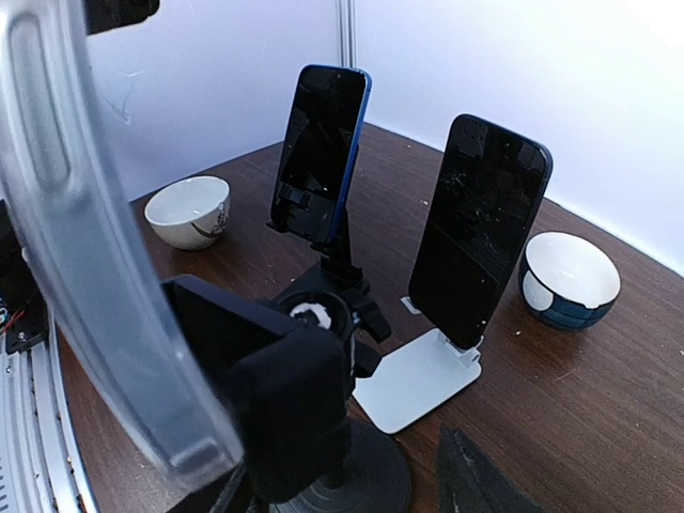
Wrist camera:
Q1. Could you estimate how much farther the spot at pixel 141,204 is from the camera than the spot at pixel 387,481? No need to be exact. Tell me briefly.
A1. 342mm.

Q2. Could you estimate how much farther the spot at pixel 156,140 is from the camera than the spot at pixel 124,24? No need to be exact. Tell me briefly.
A2. 486mm.

Q3. Could you estimate how much farther the spot at pixel 398,82 is from the camera than the spot at pixel 607,83? No need to be exact. Tell me briefly.
A3. 320mm.

Q4. distance camera the spot at pixel 647,143
No need to be exact. Tell me briefly.
A4. Maybe 385mm.

Q5. How far off is the spot at pixel 156,140 from the spot at pixel 398,82? No need to be exact. Answer in a sentence.
A5. I'd say 507mm.

Q6. In three-dimensional space, how far apart are the spot at pixel 124,24 and the spot at pixel 647,143? No need to be exact. Tell me briefly.
A6. Somewhere around 600mm.

